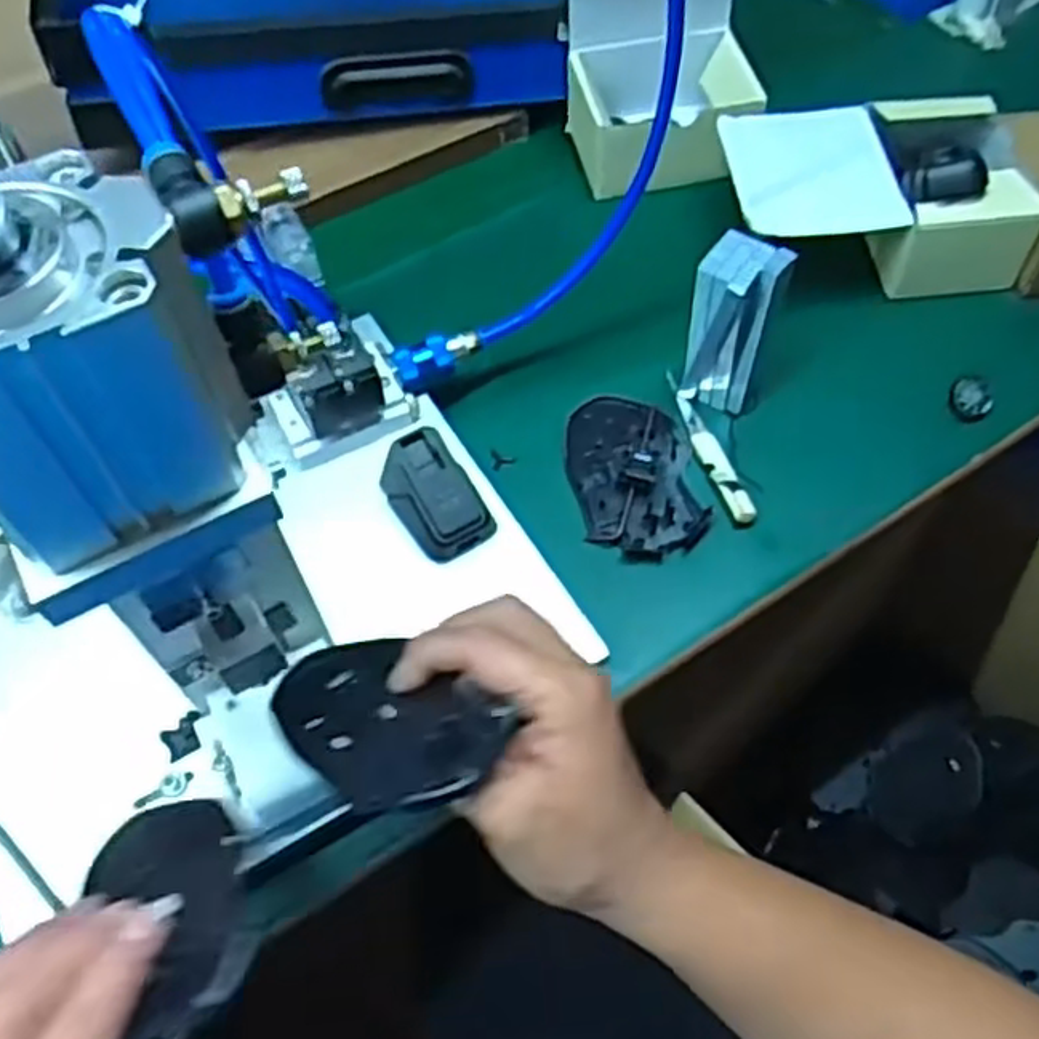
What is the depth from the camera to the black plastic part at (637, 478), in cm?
59.0
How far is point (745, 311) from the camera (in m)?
0.568
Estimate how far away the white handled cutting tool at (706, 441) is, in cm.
60.2
